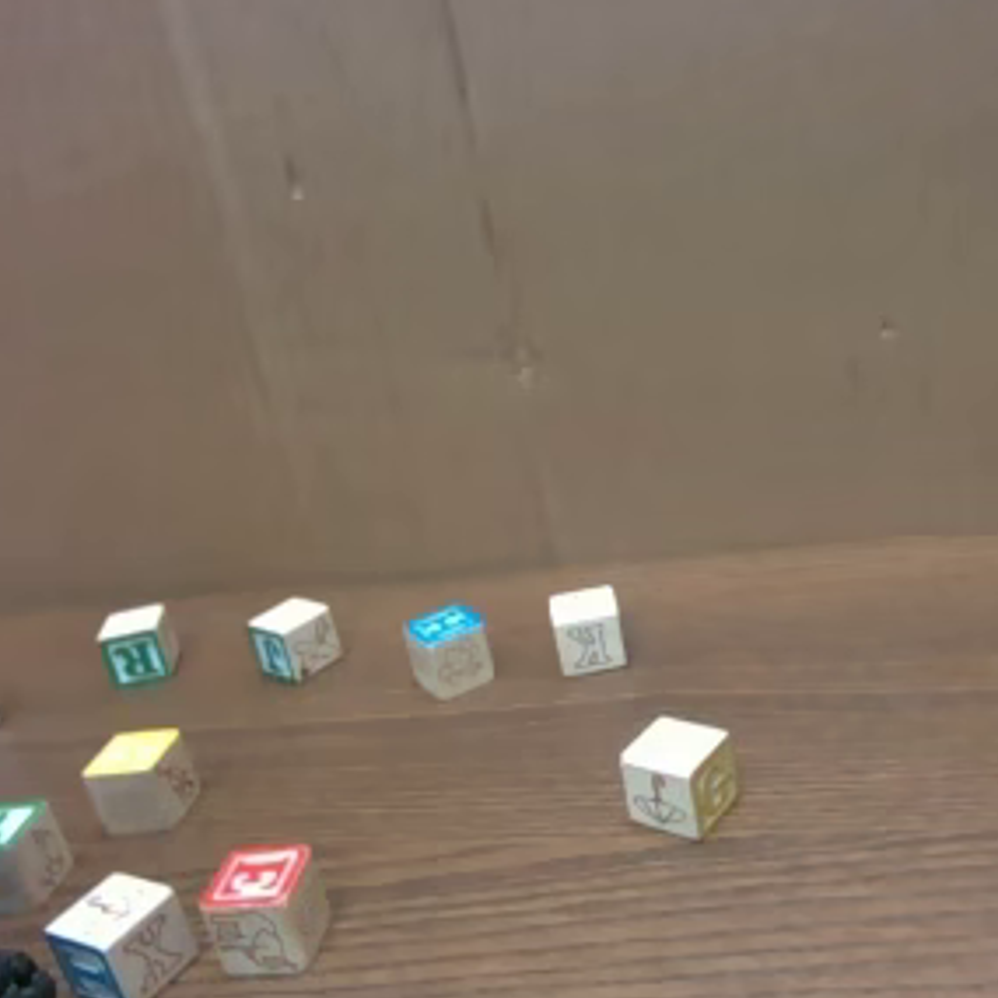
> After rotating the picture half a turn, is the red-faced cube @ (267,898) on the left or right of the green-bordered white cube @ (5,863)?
Left.
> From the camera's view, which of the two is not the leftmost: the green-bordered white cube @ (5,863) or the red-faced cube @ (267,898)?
The red-faced cube.
